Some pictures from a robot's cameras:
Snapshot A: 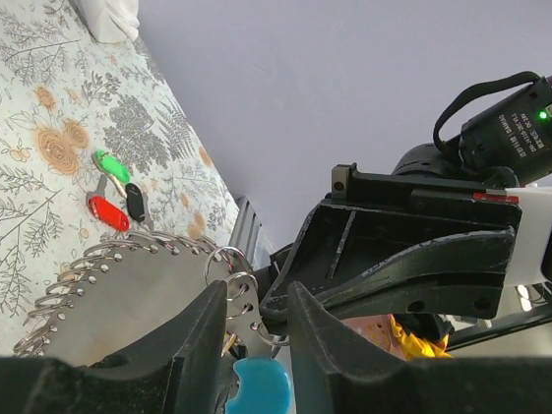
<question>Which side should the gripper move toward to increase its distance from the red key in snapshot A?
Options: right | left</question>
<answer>right</answer>
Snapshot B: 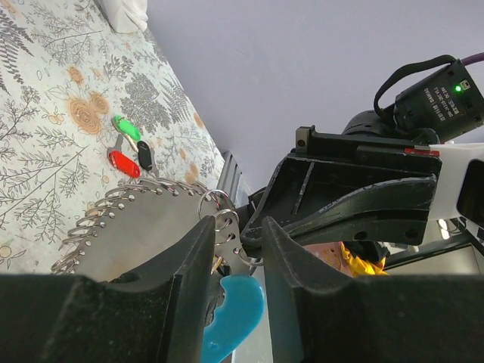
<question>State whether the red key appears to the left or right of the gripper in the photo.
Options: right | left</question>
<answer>left</answer>
